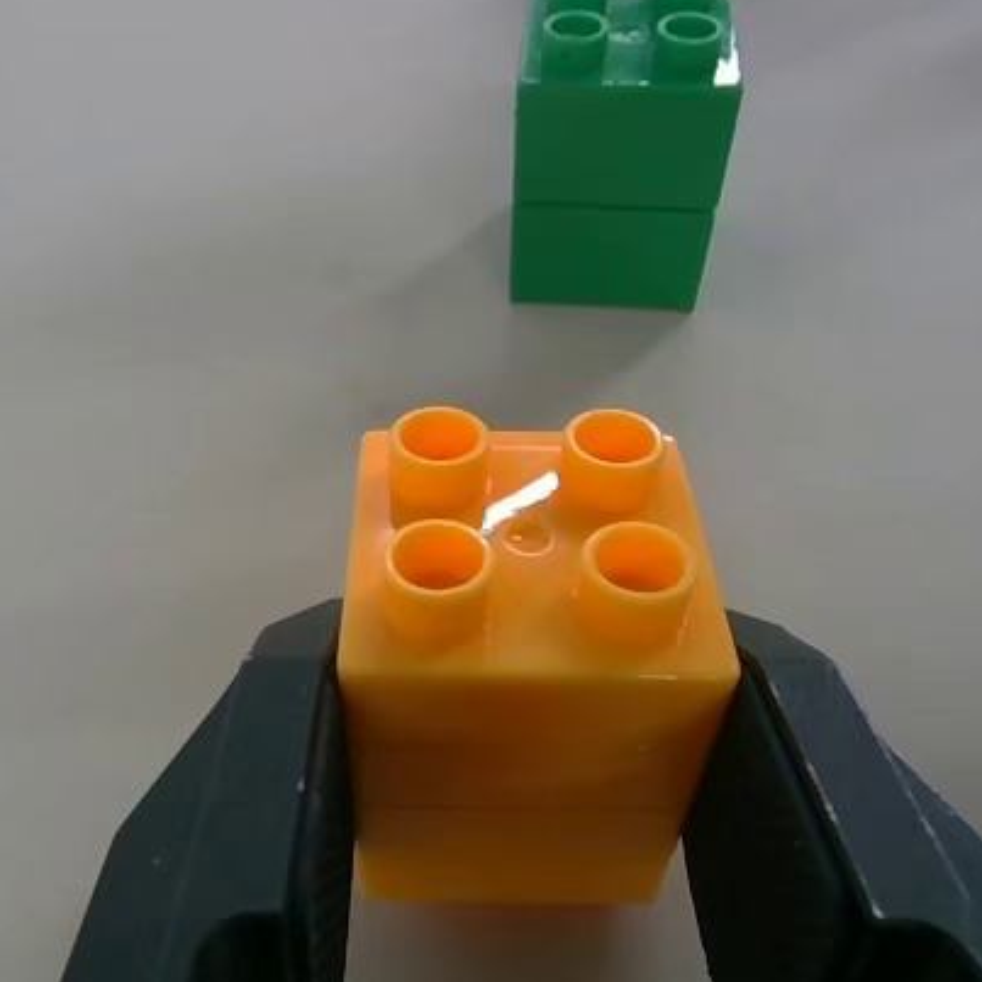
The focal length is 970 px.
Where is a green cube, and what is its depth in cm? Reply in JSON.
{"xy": [629, 69], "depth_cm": 13.6}
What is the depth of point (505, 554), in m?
0.083
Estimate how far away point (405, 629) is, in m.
0.075
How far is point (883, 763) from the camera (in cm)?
6.7
